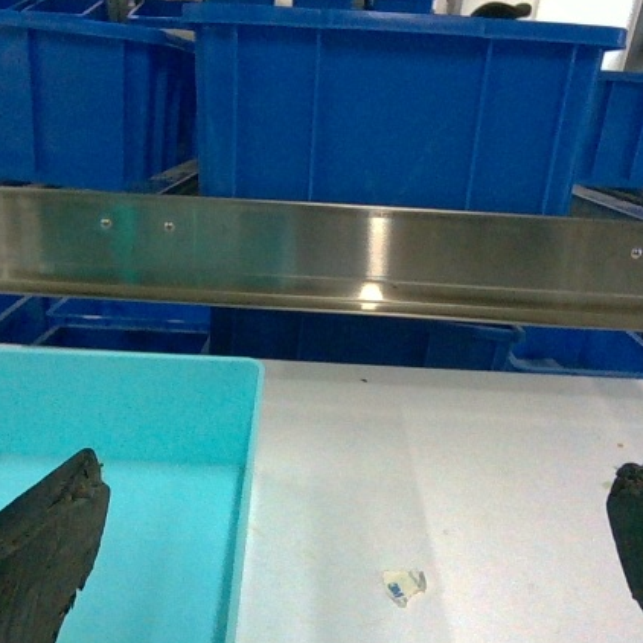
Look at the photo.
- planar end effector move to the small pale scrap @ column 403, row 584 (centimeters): 5.5 right / 27.1 down
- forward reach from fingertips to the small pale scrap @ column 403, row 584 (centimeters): 18.6
